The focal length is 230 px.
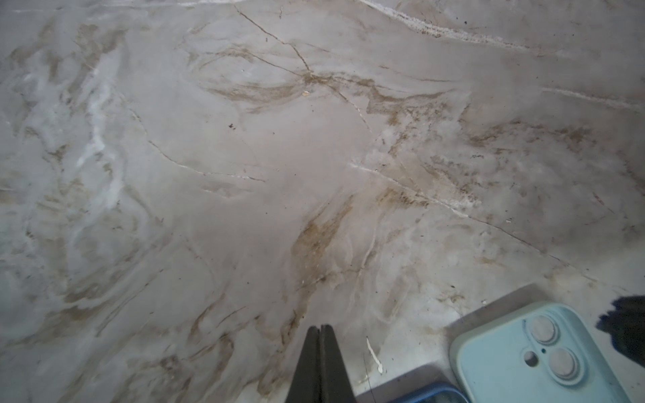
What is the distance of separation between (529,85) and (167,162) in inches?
11.23

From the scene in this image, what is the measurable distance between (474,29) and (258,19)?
18.9 centimetres

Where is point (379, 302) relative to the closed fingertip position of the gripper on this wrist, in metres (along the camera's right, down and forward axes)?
(0.039, 0.002, 0.048)

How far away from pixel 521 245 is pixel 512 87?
116 mm

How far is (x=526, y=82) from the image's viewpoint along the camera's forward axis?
176 mm

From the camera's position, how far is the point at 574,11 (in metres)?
0.190

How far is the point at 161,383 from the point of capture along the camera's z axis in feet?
0.448

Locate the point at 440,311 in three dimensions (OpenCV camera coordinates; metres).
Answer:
(0.075, 0.057, 0.139)

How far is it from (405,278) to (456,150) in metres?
0.096

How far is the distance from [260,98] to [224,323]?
158 millimetres

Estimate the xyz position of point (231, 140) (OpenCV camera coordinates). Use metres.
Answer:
(-0.068, -0.052, 0.176)

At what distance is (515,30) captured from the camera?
189 millimetres

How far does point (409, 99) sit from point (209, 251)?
0.183 metres

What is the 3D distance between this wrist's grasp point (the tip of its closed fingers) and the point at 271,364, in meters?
0.061

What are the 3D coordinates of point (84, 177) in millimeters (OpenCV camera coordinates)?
(-180, -26, 175)

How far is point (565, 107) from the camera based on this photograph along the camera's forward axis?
0.555ft

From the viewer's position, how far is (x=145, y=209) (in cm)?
16.5

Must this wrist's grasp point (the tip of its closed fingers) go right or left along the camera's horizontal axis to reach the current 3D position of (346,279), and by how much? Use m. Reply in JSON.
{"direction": "right", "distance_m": 0.019}

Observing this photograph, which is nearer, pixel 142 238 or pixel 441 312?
pixel 441 312

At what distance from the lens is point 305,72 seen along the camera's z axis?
0.621 ft

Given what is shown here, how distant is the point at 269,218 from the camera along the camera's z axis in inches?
6.27

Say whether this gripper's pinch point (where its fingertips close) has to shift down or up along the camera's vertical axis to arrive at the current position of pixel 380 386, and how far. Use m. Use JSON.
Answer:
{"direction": "down", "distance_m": 0.043}

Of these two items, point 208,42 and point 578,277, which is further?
point 208,42

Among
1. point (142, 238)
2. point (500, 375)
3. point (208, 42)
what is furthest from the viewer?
point (208, 42)

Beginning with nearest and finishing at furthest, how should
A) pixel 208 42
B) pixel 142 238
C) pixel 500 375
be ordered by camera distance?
pixel 500 375 → pixel 142 238 → pixel 208 42

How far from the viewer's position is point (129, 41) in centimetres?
20.8
